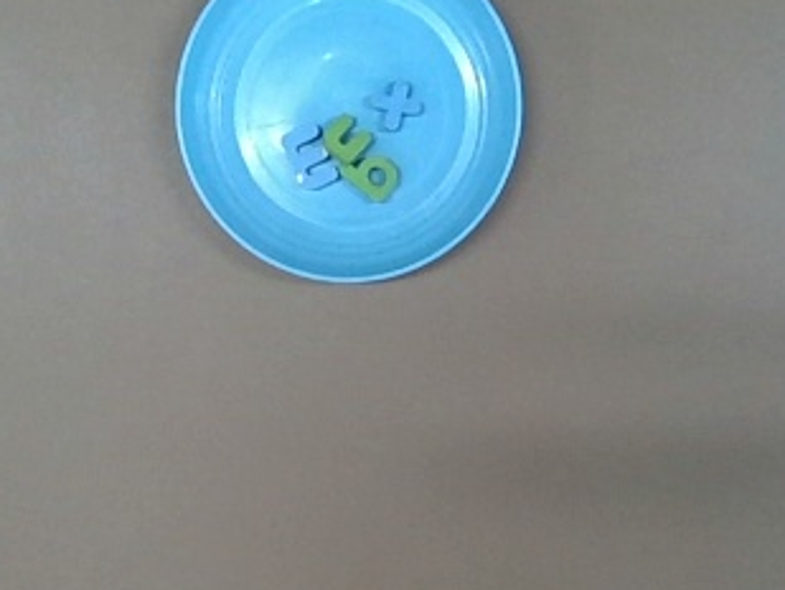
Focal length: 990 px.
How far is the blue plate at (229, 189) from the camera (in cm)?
56.9
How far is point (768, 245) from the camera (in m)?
0.597
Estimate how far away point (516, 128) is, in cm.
56.4
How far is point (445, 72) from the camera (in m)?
0.580
